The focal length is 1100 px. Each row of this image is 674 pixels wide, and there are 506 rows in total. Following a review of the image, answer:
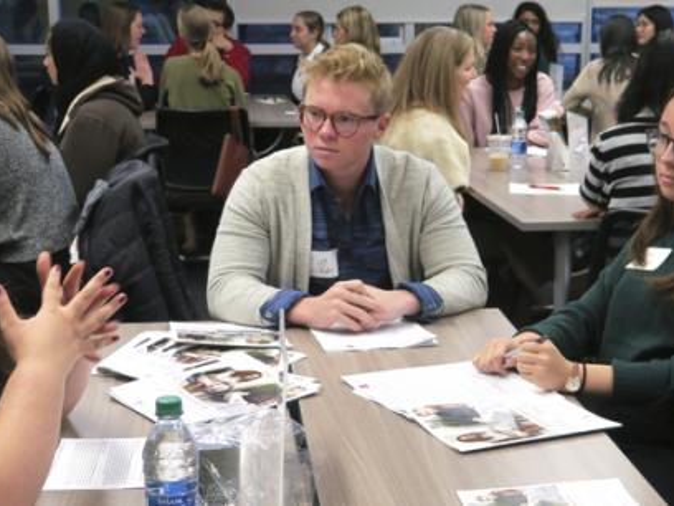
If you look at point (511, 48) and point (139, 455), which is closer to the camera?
point (139, 455)

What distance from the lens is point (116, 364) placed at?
2.19 meters

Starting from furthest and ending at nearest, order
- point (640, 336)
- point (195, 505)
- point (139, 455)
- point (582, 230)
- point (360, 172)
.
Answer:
point (582, 230) → point (360, 172) → point (640, 336) → point (139, 455) → point (195, 505)

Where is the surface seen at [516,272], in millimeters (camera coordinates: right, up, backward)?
(756, -80, -4608)

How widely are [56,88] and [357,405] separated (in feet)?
9.93

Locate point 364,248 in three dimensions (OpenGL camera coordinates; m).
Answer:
(0.07, 0.01, -2.72)

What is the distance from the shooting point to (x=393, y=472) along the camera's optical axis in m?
1.66

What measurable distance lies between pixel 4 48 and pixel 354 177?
1.73 m

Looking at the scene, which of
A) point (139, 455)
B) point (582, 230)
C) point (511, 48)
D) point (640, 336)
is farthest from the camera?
point (511, 48)

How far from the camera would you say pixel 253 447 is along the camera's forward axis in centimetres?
158

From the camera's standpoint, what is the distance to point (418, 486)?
160 centimetres

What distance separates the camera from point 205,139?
586cm

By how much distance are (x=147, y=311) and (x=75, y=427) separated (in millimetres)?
937

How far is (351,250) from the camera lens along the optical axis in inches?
107

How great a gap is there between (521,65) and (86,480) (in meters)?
4.53

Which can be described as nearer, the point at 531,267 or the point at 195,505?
the point at 195,505

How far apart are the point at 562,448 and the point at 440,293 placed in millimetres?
795

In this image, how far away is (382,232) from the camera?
270cm

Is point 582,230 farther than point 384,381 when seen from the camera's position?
Yes

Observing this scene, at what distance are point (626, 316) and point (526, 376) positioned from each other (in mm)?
409

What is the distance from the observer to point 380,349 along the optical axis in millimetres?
2264

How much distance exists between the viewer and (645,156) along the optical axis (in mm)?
3665

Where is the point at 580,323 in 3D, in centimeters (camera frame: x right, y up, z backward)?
(54, -16, -243)
